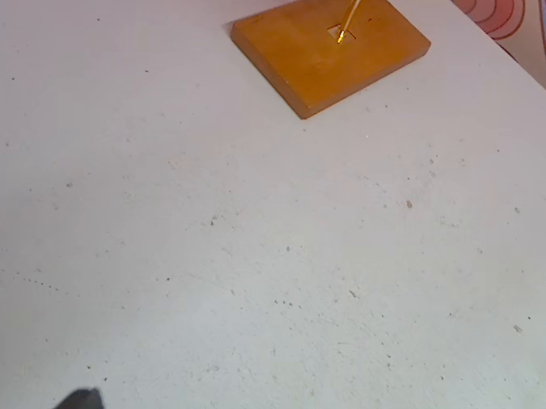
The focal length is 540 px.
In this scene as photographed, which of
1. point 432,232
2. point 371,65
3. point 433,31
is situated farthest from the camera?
point 433,31

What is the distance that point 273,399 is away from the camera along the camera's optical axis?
1.281 feet

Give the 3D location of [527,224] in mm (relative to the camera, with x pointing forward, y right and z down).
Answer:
(530, 260, 18)

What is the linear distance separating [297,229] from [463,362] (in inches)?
6.51

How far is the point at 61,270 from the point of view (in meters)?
0.401

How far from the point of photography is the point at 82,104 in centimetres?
47.3

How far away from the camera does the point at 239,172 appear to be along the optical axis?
47.7 centimetres

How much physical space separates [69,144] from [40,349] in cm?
15.0

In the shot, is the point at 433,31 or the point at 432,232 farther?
the point at 433,31

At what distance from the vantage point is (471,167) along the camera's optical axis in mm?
552

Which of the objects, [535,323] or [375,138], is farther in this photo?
[375,138]

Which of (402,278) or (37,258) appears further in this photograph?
(402,278)

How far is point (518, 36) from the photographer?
0.728m

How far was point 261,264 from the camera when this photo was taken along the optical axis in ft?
1.440

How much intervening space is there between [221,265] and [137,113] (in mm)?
150

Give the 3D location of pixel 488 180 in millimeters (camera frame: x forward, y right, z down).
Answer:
(548, 229, -24)

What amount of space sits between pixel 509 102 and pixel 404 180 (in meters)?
0.215

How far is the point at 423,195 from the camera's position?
51.6 cm

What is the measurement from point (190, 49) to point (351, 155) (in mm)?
187

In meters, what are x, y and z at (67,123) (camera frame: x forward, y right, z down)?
(0.462, -0.162, -0.065)

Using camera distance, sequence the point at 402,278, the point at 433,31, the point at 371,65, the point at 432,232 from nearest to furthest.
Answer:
1. the point at 402,278
2. the point at 432,232
3. the point at 371,65
4. the point at 433,31

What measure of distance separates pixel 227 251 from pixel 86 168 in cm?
12.5

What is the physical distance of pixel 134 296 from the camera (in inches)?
15.92
